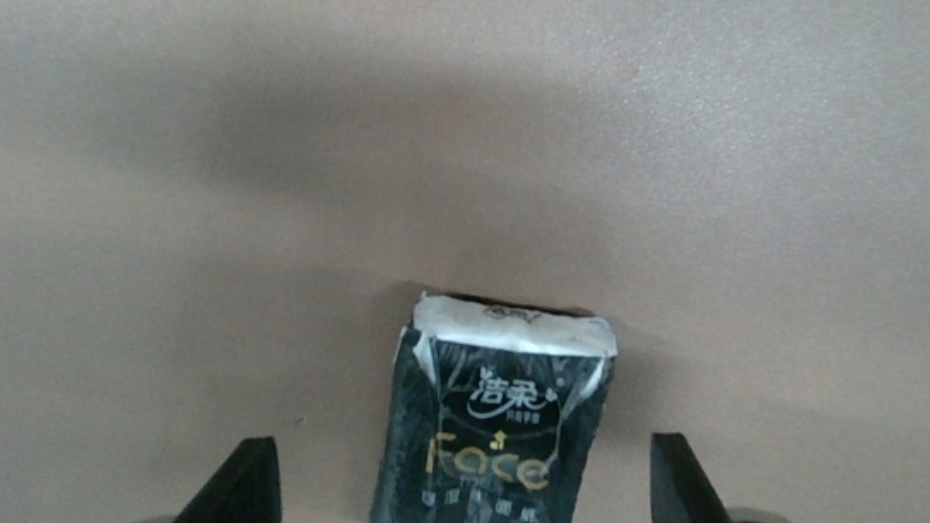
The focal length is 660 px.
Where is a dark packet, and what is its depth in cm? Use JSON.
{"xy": [489, 462], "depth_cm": 16.1}
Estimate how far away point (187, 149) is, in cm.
17.3
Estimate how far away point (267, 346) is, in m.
0.182
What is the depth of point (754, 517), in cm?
18.5
